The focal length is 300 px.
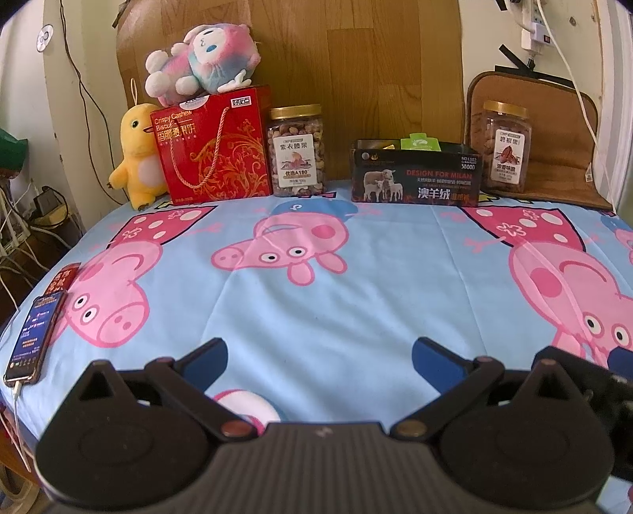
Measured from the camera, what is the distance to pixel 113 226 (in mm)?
467

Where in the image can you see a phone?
(34, 336)

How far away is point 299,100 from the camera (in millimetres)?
509

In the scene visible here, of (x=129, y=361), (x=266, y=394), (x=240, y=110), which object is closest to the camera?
(x=266, y=394)

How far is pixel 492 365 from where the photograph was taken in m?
0.079

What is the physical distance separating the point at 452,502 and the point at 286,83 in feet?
2.019

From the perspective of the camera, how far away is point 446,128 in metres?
0.512

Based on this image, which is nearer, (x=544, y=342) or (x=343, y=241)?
(x=544, y=342)

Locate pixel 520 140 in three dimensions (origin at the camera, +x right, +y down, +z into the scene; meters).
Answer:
(0.343, -0.229, 0.394)

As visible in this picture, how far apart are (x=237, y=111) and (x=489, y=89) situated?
47.8 cm

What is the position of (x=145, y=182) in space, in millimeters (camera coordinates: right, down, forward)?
(-359, -179, 495)

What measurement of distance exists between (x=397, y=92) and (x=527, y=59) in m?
0.313

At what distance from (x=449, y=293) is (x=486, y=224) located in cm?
16.8

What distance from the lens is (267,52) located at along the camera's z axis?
45.0cm

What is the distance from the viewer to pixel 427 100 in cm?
48.3

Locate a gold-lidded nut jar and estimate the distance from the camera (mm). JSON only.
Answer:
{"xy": [297, 152], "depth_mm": 440}

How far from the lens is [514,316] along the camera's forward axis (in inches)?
8.77

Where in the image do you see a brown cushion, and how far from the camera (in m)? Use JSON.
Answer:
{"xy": [554, 138], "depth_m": 0.450}

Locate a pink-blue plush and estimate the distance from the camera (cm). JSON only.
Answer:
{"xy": [202, 59], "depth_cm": 36.5}

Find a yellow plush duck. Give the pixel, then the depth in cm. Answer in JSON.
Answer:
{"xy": [139, 154], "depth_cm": 45.4}

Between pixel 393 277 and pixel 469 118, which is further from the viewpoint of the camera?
pixel 469 118

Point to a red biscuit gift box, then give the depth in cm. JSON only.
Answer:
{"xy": [214, 146], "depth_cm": 44.4}

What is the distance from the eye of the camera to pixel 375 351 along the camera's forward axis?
214 millimetres
